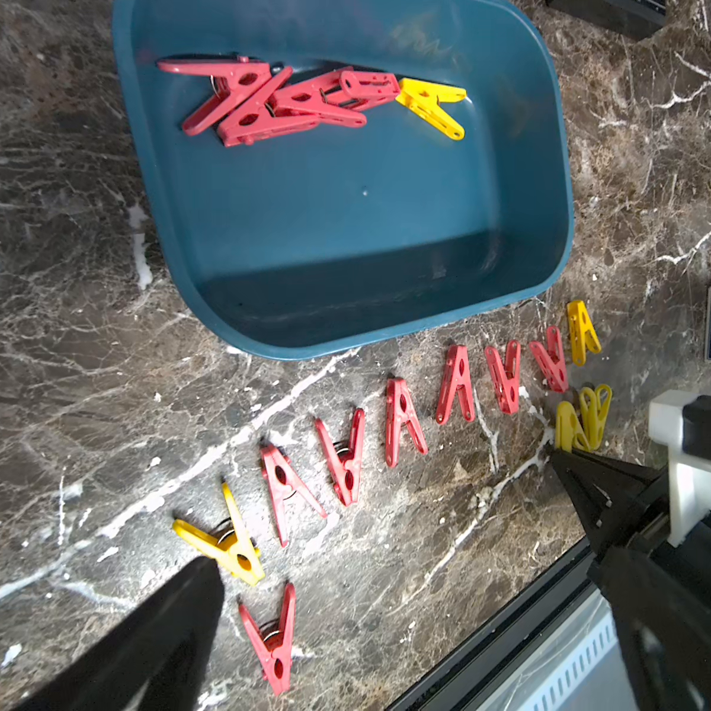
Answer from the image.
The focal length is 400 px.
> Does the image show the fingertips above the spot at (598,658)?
yes
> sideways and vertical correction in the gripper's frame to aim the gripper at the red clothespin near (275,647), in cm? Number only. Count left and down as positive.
[+7.7, +16.2]
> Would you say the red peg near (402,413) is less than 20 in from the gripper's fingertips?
yes
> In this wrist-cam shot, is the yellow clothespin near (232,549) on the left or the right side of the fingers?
left
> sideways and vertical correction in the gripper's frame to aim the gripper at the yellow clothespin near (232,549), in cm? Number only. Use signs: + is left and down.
[+9.6, +10.2]
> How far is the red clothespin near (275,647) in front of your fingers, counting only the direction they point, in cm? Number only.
6.9
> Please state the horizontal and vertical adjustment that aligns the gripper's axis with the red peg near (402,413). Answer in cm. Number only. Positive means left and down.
[+0.5, +7.2]
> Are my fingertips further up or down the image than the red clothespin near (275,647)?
up
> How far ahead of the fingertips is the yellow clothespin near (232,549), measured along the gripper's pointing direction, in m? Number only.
0.084
